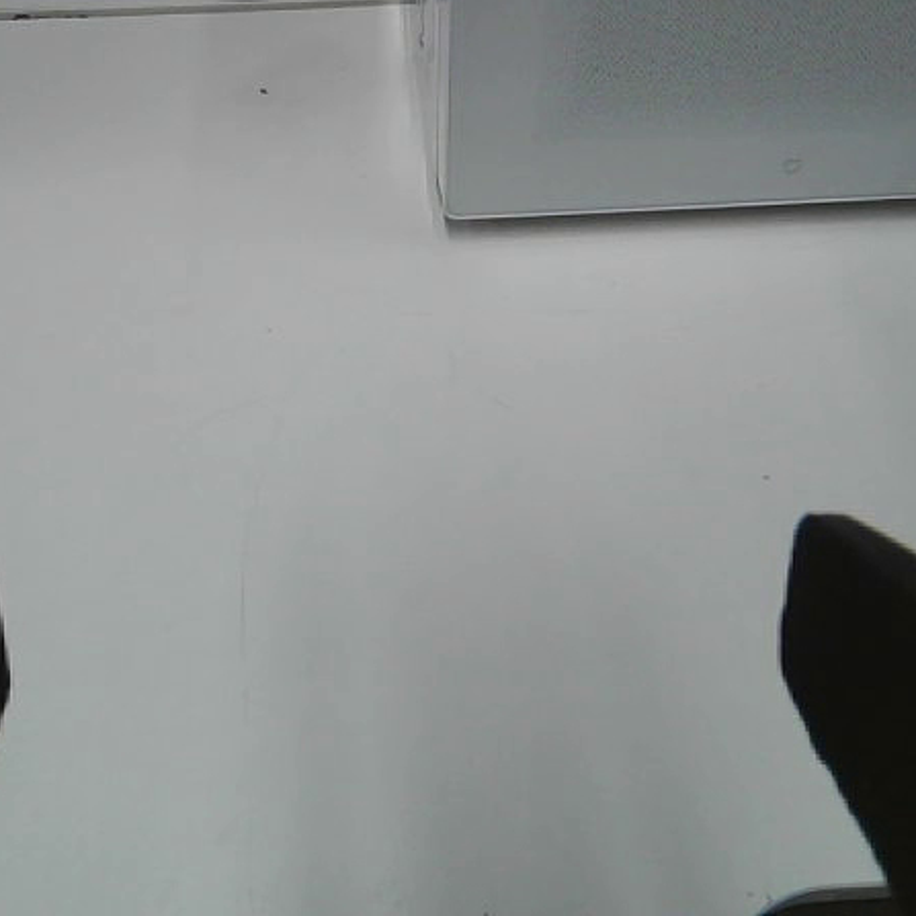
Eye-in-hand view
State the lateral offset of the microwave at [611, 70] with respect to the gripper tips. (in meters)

right by 0.106 meters

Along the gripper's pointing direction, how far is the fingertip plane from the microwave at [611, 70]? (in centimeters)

roughly 39.0 centimeters

